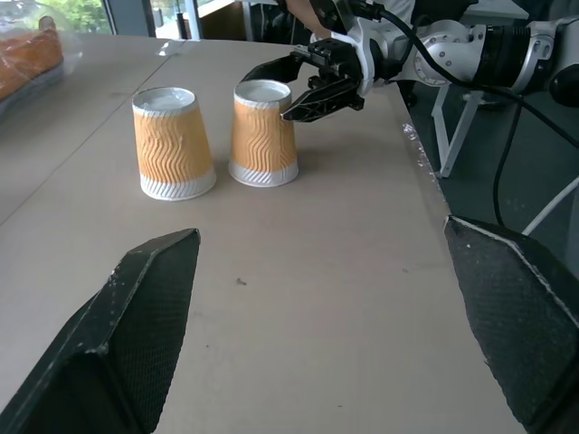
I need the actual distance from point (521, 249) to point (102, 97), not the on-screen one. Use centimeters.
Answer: Around 57 centimeters.
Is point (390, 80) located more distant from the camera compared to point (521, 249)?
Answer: yes
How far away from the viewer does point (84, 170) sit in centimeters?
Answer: Somewhere near 37 centimeters.
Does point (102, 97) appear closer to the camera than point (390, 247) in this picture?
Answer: no
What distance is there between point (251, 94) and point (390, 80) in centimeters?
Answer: 15 centimeters
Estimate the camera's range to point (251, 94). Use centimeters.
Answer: About 33 centimeters from the camera.
